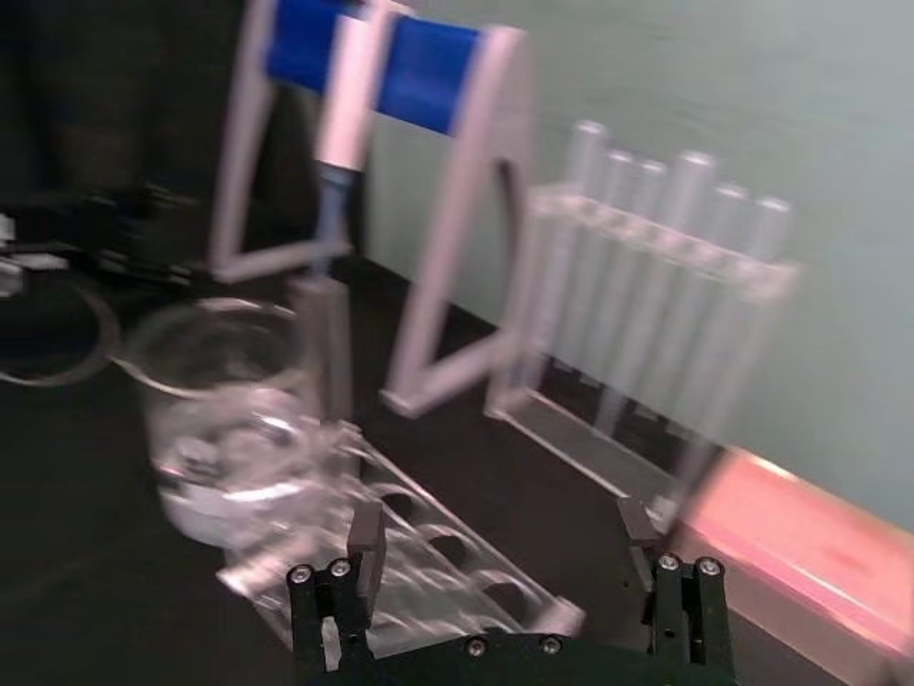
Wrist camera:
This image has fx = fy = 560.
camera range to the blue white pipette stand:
14.3 inches
